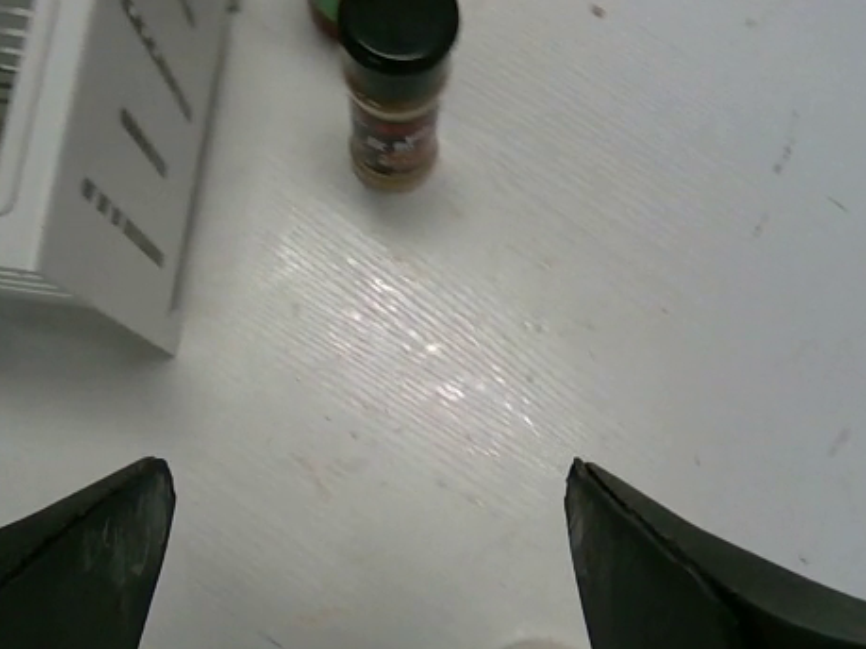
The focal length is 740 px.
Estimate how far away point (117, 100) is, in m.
0.233
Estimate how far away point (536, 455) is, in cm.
32.4
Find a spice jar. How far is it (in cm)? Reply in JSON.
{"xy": [400, 16], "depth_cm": 23.6}
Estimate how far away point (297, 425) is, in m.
0.324
